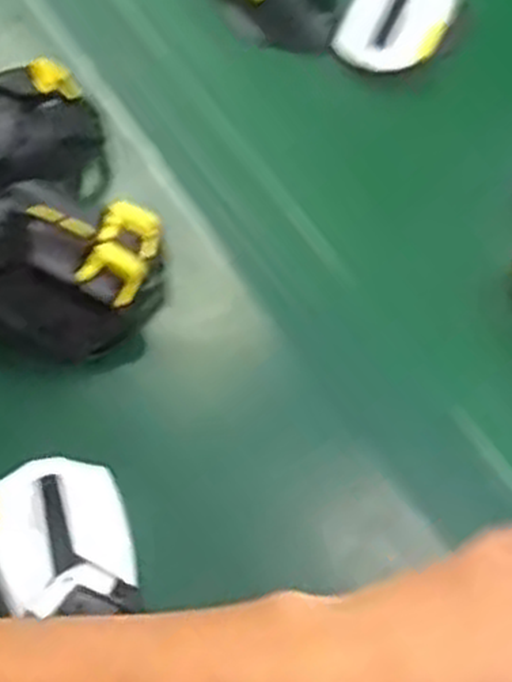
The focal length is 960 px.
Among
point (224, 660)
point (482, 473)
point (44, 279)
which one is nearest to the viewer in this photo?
point (224, 660)

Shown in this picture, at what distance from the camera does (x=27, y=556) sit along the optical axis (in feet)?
1.431

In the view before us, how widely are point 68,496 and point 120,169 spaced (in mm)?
225

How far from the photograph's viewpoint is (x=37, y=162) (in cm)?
53.4

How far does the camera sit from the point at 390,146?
63.7 centimetres

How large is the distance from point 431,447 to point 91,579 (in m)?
0.243

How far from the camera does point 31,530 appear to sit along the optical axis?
0.442m

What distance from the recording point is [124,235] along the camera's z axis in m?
0.537

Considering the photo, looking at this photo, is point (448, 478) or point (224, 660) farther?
point (448, 478)

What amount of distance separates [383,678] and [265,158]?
418mm

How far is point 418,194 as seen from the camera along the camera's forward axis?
623 millimetres

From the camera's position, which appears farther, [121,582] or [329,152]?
[329,152]

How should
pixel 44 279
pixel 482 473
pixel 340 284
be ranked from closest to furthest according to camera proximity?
pixel 44 279 < pixel 482 473 < pixel 340 284

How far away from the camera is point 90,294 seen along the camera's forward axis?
501 millimetres

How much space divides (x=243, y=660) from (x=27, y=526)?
147 millimetres

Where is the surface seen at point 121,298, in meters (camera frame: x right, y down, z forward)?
(-0.072, -0.023, 0.507)

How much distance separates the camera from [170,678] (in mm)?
341

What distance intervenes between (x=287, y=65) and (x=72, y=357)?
0.279 meters

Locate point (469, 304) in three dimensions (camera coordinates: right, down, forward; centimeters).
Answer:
(12.7, -2.2, 59.3)

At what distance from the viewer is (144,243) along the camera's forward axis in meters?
0.540

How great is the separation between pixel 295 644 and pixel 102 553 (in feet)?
0.418

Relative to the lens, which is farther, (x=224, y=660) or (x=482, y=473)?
(x=482, y=473)

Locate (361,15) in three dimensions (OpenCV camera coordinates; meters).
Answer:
(0.069, -0.215, 0.632)
